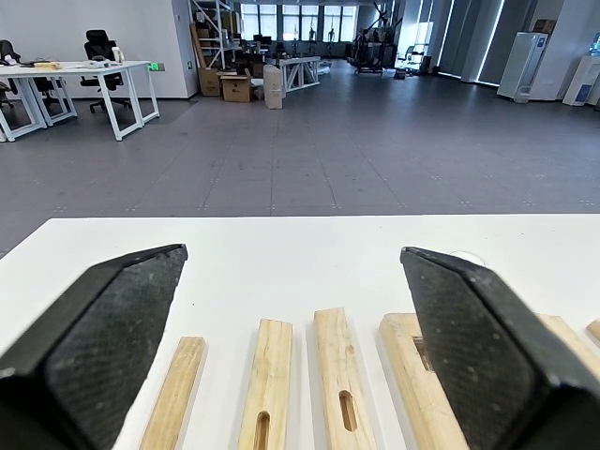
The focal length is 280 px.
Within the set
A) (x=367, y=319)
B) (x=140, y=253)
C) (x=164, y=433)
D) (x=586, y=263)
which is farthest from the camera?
(x=586, y=263)

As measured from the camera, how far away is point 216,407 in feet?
0.813

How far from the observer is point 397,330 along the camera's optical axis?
28.7 cm

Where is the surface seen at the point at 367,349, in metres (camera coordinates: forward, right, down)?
(0.296, 0.072, 0.114)

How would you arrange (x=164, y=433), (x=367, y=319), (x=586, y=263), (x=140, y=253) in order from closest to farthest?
(x=140, y=253) → (x=164, y=433) → (x=367, y=319) → (x=586, y=263)

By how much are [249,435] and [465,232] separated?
1.459 ft

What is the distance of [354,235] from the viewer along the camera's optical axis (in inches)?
18.40

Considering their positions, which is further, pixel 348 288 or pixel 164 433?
pixel 348 288

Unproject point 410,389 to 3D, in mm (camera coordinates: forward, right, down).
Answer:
(245, 95, 129)

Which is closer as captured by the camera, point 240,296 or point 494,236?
point 240,296

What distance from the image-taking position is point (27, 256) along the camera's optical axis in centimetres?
40.7

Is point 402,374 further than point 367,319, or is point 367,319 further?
point 367,319

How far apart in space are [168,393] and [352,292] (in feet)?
0.745

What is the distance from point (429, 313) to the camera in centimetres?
7.9

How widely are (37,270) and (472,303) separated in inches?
20.14

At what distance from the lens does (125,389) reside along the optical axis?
0.064 metres

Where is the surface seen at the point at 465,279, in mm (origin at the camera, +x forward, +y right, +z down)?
(65, 38, 9)

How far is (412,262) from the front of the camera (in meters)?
0.090

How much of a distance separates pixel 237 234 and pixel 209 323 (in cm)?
17.6

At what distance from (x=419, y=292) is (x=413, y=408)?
8.05 inches

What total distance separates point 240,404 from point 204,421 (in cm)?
3.1

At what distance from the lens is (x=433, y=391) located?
0.239 m

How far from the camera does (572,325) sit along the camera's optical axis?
0.329m
